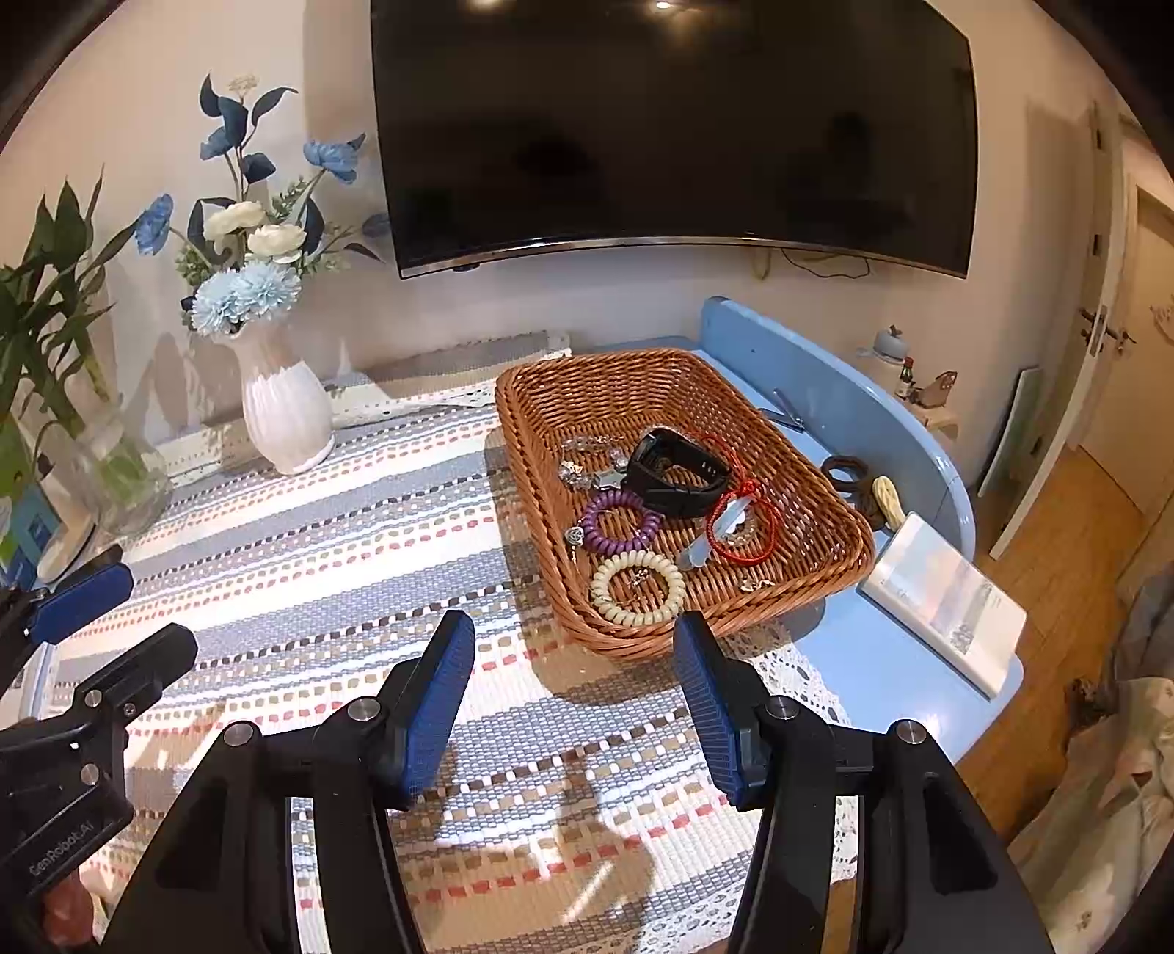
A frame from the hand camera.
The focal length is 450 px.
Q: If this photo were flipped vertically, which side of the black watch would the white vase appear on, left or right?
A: Left.
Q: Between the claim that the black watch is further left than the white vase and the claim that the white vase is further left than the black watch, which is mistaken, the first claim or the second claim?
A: The first claim.
